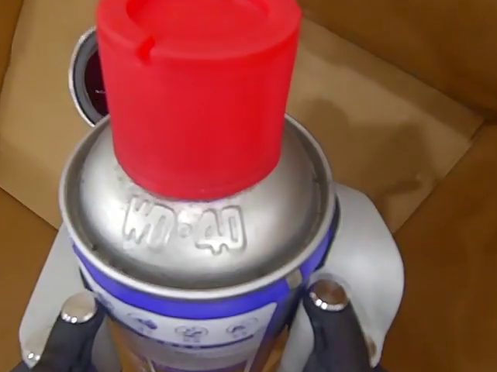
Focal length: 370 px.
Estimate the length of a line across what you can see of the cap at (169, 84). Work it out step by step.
True size: about 3.2 cm
Edges: (105, 84), (289, 84)
Apparent size = 289 - 105 = 184 px
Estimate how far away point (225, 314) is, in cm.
7.7
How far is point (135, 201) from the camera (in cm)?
7.6
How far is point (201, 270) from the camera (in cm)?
7.2
